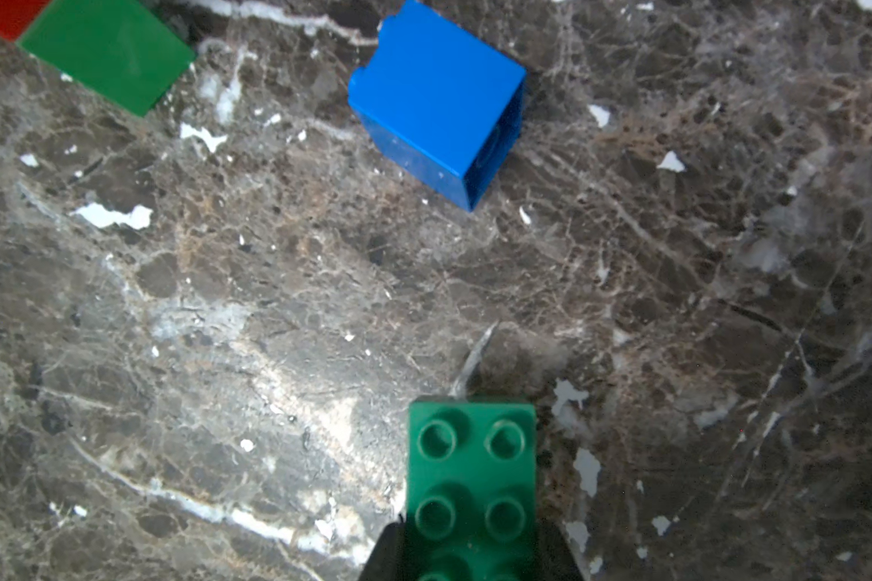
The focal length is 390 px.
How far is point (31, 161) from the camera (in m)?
0.150
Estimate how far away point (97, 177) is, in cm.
14.7
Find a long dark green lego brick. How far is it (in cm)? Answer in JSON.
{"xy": [97, 34], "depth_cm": 11.8}
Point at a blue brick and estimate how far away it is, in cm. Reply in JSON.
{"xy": [436, 91], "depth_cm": 10.3}
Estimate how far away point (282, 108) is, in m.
0.141
